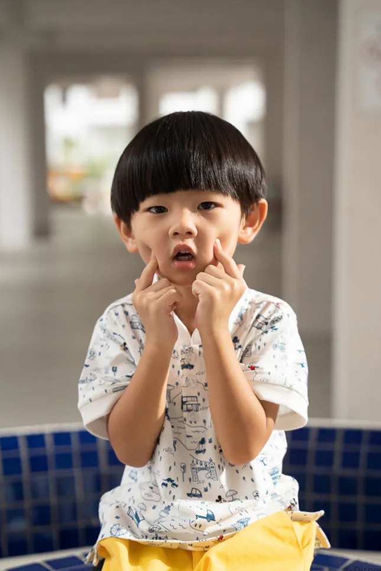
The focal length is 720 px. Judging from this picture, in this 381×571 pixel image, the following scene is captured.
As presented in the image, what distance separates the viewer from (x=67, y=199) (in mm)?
16313

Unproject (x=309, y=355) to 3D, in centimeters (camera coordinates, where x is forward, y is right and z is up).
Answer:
(462, 76, -45)

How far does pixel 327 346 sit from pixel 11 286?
3.94m

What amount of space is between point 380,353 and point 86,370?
7.30 feet

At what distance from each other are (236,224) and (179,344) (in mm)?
201

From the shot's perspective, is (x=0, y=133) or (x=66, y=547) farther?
(x=0, y=133)

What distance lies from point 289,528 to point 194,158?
0.53 m

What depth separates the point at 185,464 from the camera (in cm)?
106

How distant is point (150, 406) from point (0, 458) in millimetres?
688

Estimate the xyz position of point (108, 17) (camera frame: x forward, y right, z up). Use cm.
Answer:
(813, -93, 303)

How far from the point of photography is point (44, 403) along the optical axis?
3.60m

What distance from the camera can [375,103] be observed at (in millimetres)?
2976

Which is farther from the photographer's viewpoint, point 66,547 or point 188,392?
point 66,547

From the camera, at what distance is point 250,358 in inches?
41.4

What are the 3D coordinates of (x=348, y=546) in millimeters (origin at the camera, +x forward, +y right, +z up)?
(1590, 348, -576)

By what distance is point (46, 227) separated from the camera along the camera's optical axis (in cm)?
1275

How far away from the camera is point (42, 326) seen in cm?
552

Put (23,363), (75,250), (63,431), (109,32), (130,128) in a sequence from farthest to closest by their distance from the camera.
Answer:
(130,128) → (75,250) → (109,32) → (23,363) → (63,431)

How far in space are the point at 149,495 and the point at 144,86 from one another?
38.6ft

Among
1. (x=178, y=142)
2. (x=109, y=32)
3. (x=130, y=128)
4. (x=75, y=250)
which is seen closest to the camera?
(x=178, y=142)

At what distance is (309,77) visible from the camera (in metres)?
5.12

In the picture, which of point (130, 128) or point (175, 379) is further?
point (130, 128)

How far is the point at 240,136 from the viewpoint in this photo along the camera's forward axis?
107 centimetres
